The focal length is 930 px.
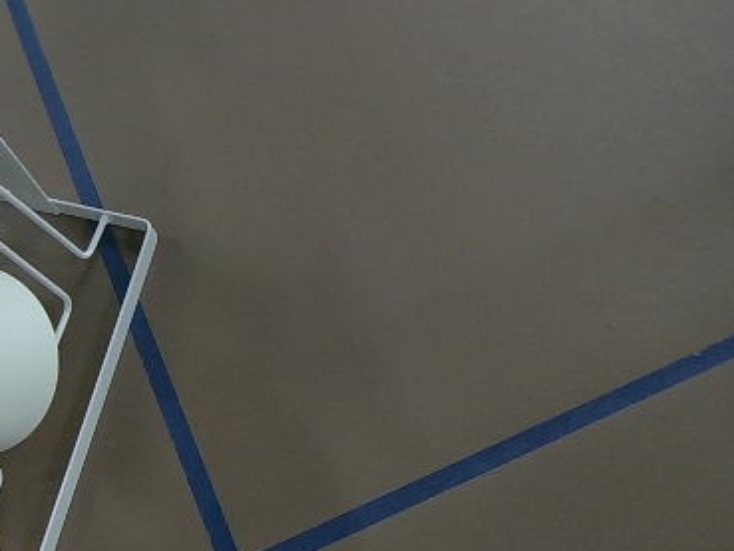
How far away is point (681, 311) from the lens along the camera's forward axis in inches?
17.47

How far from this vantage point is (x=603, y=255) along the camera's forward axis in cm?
45.5

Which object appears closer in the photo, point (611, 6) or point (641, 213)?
point (641, 213)

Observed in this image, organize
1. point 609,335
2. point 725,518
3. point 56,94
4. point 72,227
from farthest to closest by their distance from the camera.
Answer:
point 56,94, point 72,227, point 609,335, point 725,518

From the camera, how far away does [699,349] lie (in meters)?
0.436

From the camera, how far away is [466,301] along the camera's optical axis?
45.0cm

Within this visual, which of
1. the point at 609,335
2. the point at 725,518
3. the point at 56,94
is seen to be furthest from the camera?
the point at 56,94

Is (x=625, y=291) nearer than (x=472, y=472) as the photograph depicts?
No

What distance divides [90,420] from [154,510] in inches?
2.12

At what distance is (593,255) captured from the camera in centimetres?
45.6

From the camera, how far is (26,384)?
0.337 m

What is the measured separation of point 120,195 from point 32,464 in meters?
0.143

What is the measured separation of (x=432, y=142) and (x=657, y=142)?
11.3cm

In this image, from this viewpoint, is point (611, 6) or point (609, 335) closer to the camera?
point (609, 335)

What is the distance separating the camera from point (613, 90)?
0.489 metres

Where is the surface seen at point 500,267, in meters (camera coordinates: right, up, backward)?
(0.065, 0.004, -0.456)

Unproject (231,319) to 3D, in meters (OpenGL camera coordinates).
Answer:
(-0.066, -0.022, -0.451)

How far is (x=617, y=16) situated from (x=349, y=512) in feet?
0.974

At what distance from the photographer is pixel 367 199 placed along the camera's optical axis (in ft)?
1.549

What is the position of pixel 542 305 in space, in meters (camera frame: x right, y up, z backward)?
(0.084, -0.014, -0.447)

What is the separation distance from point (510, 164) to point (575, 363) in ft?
0.355

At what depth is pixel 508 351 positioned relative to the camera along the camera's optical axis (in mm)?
440

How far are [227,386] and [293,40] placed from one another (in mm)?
196
